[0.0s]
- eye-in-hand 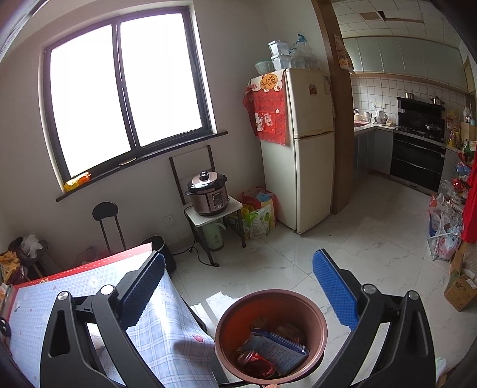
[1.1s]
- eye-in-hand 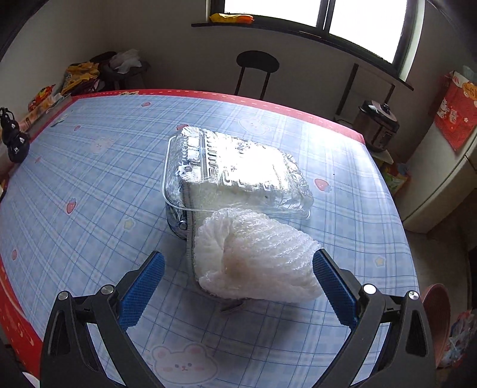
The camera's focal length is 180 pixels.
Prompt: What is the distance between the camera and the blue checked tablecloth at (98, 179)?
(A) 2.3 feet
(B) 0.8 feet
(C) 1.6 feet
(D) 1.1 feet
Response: (B) 0.8 feet

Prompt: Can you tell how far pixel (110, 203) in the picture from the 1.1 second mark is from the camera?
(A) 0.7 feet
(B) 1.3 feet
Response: (A) 0.7 feet

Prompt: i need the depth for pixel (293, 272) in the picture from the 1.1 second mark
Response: 0.4 feet.

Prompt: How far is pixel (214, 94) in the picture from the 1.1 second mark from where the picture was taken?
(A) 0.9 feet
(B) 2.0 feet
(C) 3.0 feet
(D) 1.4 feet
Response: (D) 1.4 feet

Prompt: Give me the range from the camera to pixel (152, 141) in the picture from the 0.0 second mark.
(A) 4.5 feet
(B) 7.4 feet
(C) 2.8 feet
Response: (A) 4.5 feet

